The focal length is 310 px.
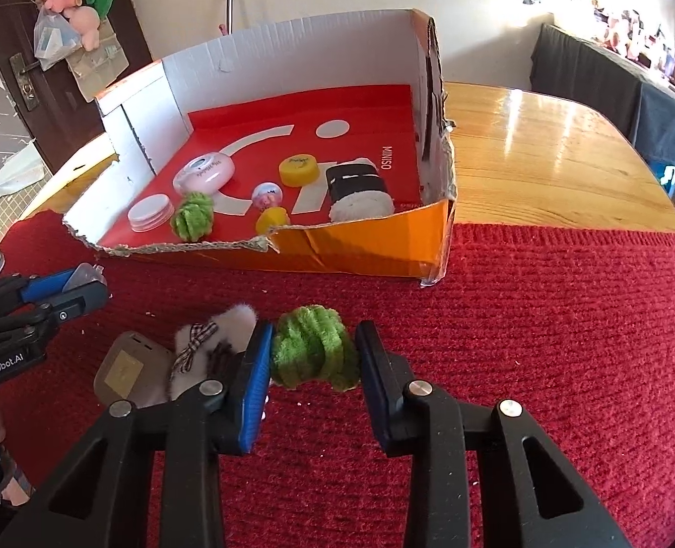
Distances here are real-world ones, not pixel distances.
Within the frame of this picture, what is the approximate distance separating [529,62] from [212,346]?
1415mm

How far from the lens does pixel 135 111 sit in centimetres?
22.6

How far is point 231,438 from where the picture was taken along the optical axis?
0.063 metres

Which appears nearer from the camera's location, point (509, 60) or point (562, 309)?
point (562, 309)

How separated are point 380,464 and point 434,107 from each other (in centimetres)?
19.3

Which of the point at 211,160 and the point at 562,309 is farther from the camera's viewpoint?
the point at 211,160

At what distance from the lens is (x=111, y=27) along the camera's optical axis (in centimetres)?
74.3

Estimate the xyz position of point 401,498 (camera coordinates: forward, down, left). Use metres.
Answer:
(0.097, 0.091, -0.027)

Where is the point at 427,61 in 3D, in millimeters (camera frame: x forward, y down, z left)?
(158, -135, -62)

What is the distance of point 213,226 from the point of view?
0.658 ft

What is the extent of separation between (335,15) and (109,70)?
4.530ft

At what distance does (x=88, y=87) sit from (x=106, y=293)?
133.8 cm

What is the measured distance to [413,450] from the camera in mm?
66

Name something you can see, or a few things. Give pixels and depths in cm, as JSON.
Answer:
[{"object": "wooden table", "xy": [538, 158], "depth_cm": 21.8}, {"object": "green yarn ball", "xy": [312, 354], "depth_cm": 10.4}]

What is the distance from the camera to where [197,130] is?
0.309 m

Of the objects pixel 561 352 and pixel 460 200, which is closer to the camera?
pixel 561 352

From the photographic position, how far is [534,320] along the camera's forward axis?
0.133m

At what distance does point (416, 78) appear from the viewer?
238 mm
